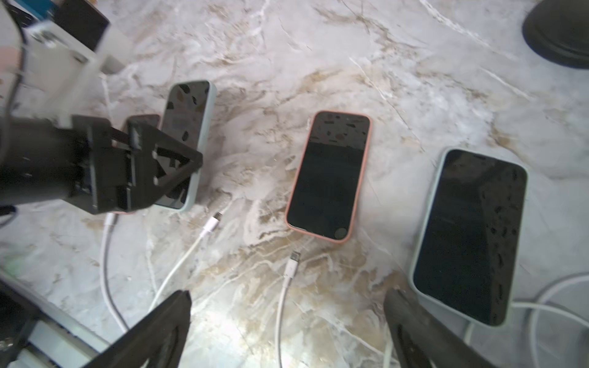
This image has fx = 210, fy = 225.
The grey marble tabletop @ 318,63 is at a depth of 12.2 inches.
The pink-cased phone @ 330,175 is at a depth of 9.4 inches.
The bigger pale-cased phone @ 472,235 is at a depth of 7.5 inches.
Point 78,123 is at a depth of 5.9 inches.
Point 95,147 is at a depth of 5.8 inches.
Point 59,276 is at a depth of 10.8 inches.
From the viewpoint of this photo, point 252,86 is 12.6 inches away.
